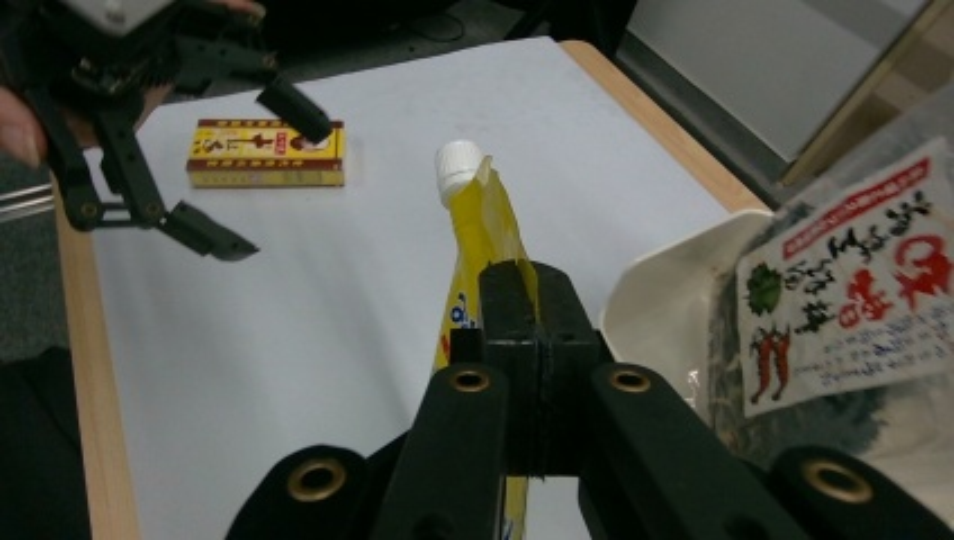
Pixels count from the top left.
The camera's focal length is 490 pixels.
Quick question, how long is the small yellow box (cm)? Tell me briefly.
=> I'd put the small yellow box at 12.0 cm.
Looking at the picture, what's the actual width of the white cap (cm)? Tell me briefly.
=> I'd estimate 2.1 cm.
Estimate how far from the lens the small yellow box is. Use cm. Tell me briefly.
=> It's roughly 39.8 cm from the lens.
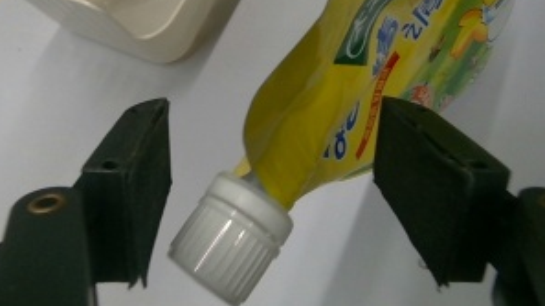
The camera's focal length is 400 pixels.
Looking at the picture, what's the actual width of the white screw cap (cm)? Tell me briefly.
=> I'd estimate 1.9 cm.
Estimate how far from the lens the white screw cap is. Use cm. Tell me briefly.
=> It's roughly 8.0 cm from the lens.
